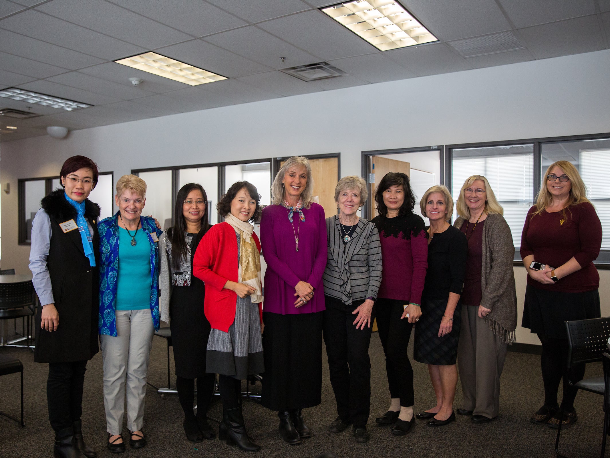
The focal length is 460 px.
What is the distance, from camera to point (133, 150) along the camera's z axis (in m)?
7.98

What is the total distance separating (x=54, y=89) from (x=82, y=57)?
1537 millimetres

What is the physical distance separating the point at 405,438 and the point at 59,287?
7.11 ft

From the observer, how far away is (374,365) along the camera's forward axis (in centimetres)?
441

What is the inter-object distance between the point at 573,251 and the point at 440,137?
267 cm

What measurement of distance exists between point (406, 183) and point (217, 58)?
2.94m

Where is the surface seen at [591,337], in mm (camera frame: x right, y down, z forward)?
(1585, 597, 2584)

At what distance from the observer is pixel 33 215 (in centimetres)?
932

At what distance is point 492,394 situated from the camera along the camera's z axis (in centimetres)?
305

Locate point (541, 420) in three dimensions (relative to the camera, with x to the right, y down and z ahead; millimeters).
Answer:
(1552, 1252, 3058)

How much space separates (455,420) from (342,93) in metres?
4.20

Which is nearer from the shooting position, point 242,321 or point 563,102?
point 242,321

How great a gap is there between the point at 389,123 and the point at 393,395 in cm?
361

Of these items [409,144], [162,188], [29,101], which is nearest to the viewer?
[409,144]

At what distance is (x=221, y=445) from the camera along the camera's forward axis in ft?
8.92

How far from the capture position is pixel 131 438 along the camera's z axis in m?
2.68

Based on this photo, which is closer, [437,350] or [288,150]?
[437,350]

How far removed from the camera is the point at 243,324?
2.59 m

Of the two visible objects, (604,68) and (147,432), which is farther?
(604,68)

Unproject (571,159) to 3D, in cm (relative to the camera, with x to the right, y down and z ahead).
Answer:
(282, -74, 494)

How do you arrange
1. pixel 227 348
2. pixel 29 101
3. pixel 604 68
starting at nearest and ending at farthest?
pixel 227 348 → pixel 604 68 → pixel 29 101

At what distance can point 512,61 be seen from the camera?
16.0 ft

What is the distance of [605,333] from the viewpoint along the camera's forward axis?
104 inches
